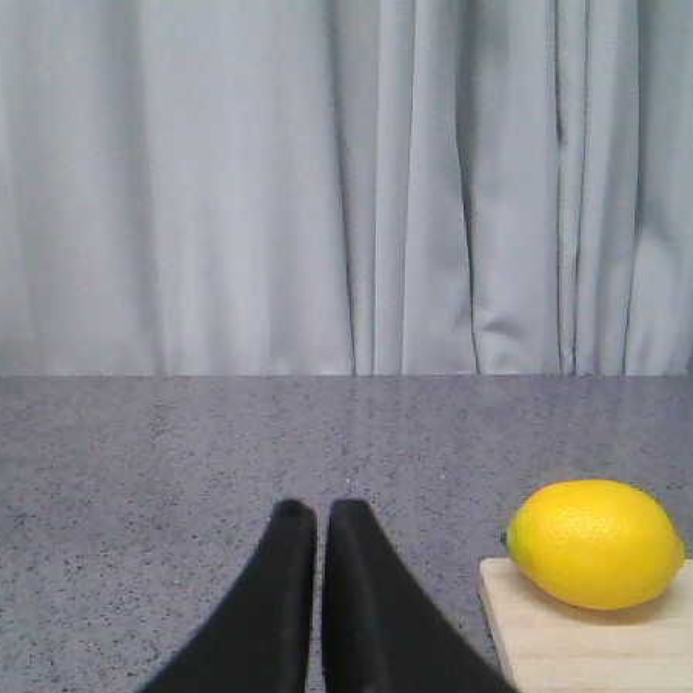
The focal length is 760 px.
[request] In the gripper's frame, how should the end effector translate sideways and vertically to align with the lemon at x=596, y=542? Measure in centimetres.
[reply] 14.1 centimetres right, then 15.9 centimetres down
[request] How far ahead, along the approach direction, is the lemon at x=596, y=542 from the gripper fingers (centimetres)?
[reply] roughly 22.5 centimetres
